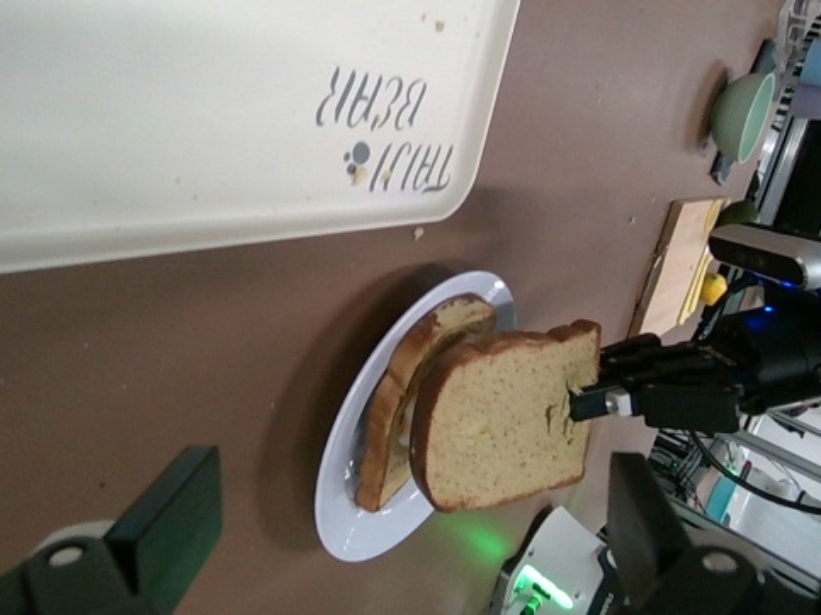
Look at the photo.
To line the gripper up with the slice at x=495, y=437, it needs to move 1.4 inches right.
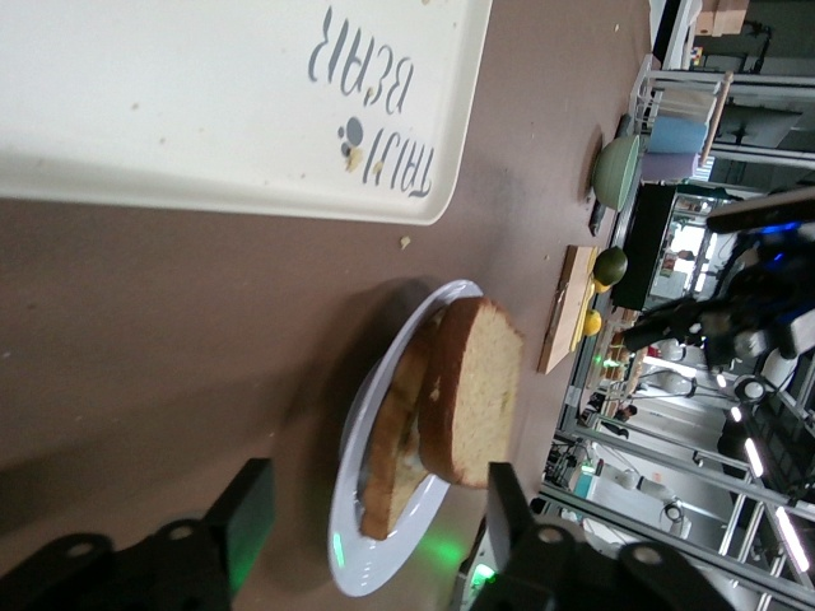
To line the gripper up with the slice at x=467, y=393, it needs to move 1.6 inches right.
